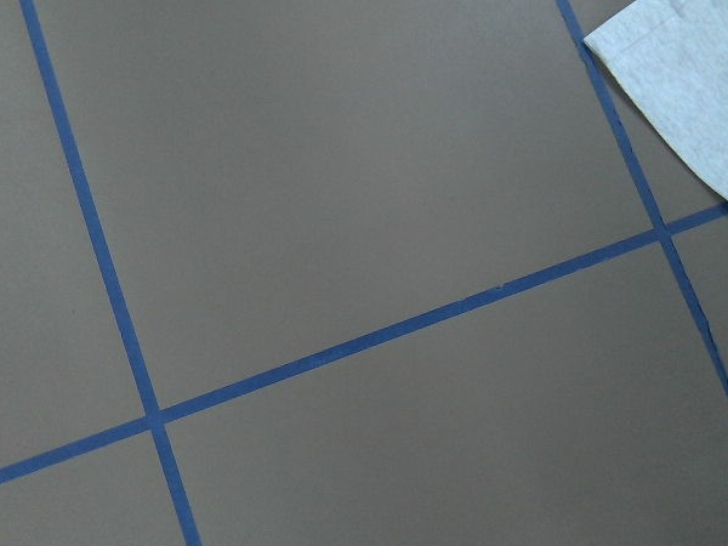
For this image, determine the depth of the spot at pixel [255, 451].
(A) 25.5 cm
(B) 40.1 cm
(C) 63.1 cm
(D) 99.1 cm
B
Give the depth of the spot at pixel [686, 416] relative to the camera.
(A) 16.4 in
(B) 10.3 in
A
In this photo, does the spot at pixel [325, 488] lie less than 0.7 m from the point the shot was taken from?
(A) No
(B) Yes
B
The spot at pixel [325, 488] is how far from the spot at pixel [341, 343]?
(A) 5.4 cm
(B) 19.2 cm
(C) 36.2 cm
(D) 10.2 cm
D
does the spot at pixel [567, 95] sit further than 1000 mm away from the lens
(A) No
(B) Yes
A
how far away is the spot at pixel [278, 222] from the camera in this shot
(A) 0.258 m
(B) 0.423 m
B
